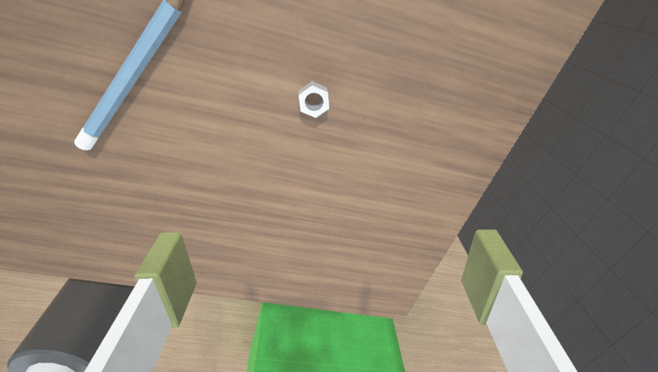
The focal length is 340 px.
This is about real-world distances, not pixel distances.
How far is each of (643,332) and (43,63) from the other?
0.492m

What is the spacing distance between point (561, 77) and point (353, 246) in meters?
0.345

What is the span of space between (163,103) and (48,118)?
8.0cm

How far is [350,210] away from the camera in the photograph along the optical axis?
293 millimetres

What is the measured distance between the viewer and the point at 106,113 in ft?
0.734

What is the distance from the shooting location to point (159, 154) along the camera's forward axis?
9.98 inches

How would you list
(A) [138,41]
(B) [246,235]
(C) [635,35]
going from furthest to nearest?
(C) [635,35] → (B) [246,235] → (A) [138,41]

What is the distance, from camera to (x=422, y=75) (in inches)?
9.12

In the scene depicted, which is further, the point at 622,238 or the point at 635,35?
the point at 635,35

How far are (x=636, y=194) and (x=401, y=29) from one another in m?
0.278

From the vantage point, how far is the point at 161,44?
0.695 ft

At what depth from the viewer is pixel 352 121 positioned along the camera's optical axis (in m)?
0.247

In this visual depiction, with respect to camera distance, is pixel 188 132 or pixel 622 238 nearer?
pixel 188 132

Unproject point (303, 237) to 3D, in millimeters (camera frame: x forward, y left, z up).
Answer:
(307, 23, -46)

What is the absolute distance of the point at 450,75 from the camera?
9.16 inches

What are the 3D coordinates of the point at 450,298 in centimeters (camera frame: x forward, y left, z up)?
(159.2, -56.5, -52.5)

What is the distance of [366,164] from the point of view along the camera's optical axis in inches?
10.56
